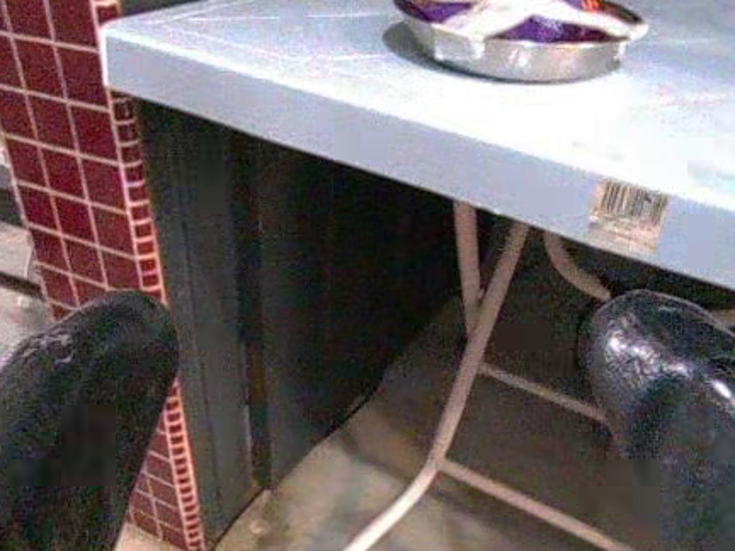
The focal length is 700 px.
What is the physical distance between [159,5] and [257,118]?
0.615 ft

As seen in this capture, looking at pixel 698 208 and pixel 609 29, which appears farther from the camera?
pixel 609 29

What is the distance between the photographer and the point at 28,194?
0.683 metres

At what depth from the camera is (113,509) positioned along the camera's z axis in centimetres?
7.9

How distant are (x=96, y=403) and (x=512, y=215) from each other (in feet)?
1.094

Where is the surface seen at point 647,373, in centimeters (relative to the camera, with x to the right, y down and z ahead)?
(3.4, 1.2, 8.6)

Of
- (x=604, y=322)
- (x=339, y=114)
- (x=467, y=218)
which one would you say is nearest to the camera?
(x=604, y=322)

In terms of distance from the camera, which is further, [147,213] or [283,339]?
[283,339]

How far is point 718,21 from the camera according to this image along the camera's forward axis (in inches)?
23.93

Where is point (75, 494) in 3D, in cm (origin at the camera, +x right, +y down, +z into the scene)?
(-2.9, 2.2, 6.8)

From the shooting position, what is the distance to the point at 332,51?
0.482 meters

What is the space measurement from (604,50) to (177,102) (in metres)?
0.280

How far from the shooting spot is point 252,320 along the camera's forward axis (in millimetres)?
834

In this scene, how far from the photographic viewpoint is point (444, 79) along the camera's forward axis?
444mm

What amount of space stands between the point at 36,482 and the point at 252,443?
0.942 metres

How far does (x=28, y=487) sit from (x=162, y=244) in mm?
626

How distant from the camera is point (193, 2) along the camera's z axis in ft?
1.828

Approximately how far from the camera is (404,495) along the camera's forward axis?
938 millimetres

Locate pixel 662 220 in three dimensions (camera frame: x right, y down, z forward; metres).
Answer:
(0.142, -0.026, 0.343)

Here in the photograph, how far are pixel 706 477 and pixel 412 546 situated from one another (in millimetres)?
972

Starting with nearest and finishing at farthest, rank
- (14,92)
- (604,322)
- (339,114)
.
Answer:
(604,322)
(339,114)
(14,92)

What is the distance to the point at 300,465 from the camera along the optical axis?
1.088 meters
